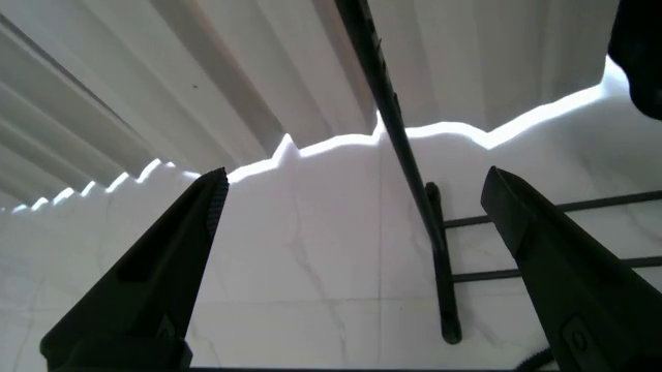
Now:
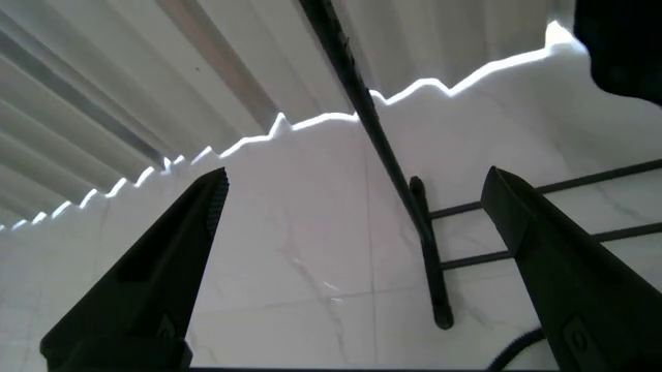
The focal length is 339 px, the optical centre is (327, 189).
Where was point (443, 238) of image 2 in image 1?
[456, 248]
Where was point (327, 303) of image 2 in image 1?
[331, 306]
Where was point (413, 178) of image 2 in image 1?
[429, 183]
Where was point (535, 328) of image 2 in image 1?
[543, 348]
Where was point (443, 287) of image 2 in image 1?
[453, 300]
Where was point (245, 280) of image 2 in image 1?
[249, 276]
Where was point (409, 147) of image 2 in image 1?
[425, 151]
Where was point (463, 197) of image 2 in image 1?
[479, 208]
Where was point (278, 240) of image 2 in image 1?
[285, 237]
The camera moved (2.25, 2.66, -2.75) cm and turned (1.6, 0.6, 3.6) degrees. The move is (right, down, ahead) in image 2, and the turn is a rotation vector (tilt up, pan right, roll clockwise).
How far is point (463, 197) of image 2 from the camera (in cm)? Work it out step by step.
Match in image 1: (479, 208)
Lens distortion: small
Without the rotation = (479, 208) rotated by (-1.6, -0.6, -3.6) degrees = (476, 208)
Parallax in x = 476 - 463 = 13 px
Pixels from centre = 476 - 327 = 149 px
Depth = (focal length · move right - pixels from centre · move ahead) / parallax = (339 · 2.25 - 149 · (-2.75)) / 13 = (762.75 - (-409.75)) / 13 = 1172.5 / 13 = 90.2 cm
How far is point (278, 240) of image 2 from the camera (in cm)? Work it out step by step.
Match in image 1: (285, 237)
Lens distortion: small
Without the rotation = (285, 237) rotated by (-1.6, -0.6, -3.6) degrees = (285, 249)
Parallax in y = 249 - 240 = 9 px, too small to triangulate
Estimated depth ≈ 106.4 cm
